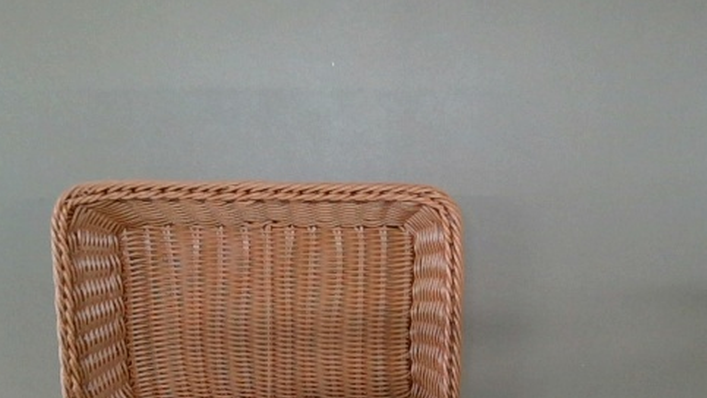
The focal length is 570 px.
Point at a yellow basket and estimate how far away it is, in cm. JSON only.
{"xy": [245, 321], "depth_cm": 53.4}
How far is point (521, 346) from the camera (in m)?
0.541
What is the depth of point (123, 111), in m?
0.513
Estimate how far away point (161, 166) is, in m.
0.519
